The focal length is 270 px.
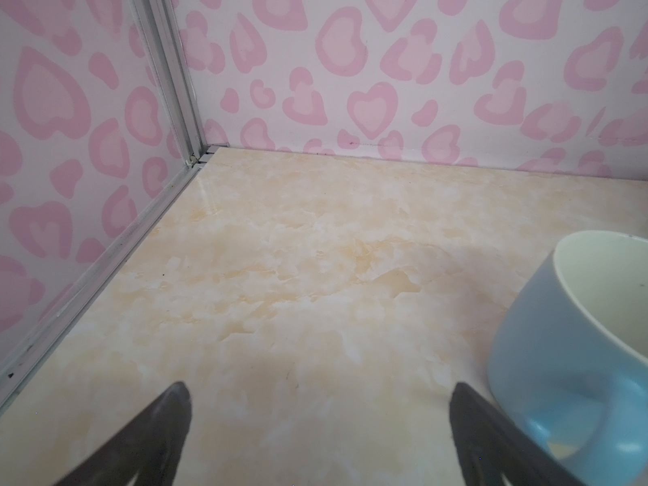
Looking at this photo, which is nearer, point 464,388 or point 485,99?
point 464,388

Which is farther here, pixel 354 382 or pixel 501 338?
pixel 354 382

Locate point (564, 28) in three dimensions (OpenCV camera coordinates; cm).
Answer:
(28.6, -23.9, 32.9)

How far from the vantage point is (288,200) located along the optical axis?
34.0 centimetres

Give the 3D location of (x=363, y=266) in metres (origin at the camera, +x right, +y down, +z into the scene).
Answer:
(0.038, 0.022, 0.268)

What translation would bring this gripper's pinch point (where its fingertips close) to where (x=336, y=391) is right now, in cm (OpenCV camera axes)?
(1.1, 4.6, 9.4)

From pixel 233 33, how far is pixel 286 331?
37.5 centimetres

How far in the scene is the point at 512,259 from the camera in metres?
0.281

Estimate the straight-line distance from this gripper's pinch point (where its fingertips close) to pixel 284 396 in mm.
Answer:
106

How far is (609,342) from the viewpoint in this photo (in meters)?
0.110

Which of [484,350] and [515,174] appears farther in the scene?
[515,174]

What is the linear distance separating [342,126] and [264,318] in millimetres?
317

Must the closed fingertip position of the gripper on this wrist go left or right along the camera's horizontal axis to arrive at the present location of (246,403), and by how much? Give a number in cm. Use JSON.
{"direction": "left", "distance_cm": 5.0}

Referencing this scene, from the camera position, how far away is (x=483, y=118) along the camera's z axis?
0.399m

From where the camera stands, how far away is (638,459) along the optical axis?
9.7cm

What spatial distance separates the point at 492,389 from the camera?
0.613ft

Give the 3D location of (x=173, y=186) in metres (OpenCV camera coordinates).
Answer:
(-0.237, -0.084, 0.422)

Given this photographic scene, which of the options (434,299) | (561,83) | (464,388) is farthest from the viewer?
(561,83)

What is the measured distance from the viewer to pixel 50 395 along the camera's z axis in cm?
18.1

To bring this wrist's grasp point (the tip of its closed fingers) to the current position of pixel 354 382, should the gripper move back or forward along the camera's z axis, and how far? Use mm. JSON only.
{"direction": "forward", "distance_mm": 98}

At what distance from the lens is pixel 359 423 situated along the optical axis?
6.95 inches

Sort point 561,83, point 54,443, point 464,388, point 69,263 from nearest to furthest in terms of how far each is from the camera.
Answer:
point 464,388 < point 54,443 < point 69,263 < point 561,83

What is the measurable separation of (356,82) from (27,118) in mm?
364

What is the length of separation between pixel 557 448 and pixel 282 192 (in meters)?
0.317

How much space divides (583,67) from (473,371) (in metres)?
0.398

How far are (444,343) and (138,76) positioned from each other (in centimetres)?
45.9
